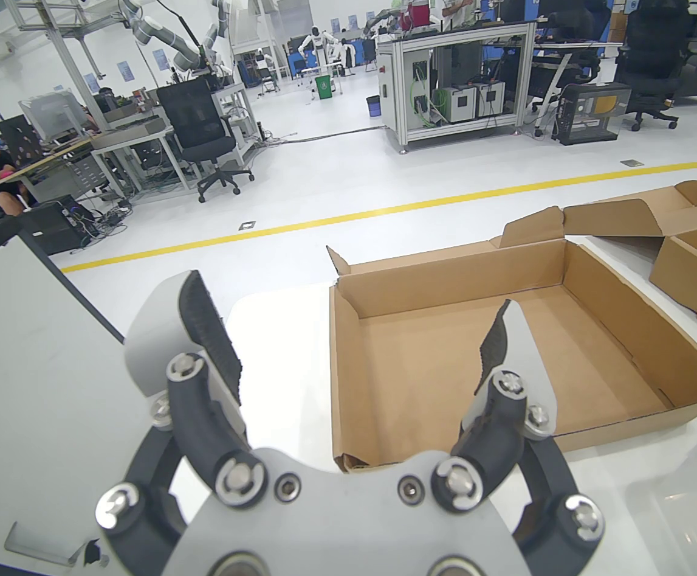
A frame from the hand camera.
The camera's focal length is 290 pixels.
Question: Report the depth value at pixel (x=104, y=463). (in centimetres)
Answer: It's roughly 44.6 centimetres from the lens.

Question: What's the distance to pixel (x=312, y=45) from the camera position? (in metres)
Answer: 5.763 metres or so.

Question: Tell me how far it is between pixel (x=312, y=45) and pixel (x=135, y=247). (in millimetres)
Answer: 5840 millimetres or so.

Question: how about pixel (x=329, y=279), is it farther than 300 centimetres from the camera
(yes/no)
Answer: No.

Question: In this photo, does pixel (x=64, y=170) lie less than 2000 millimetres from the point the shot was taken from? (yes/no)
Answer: No.

